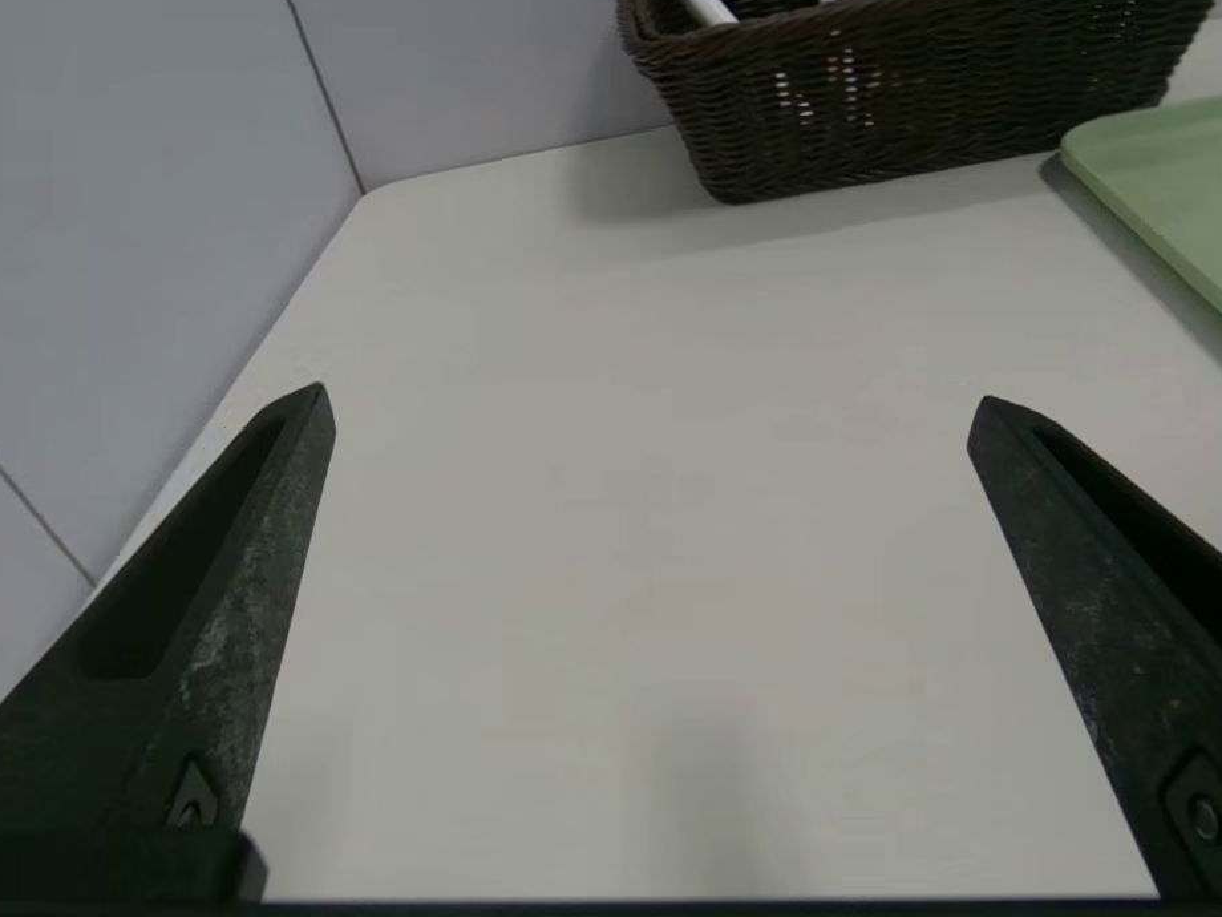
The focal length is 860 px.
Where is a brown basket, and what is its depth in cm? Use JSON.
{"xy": [906, 87], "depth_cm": 41.7}
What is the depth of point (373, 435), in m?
0.379
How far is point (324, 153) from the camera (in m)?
0.606
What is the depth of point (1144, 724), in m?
0.083
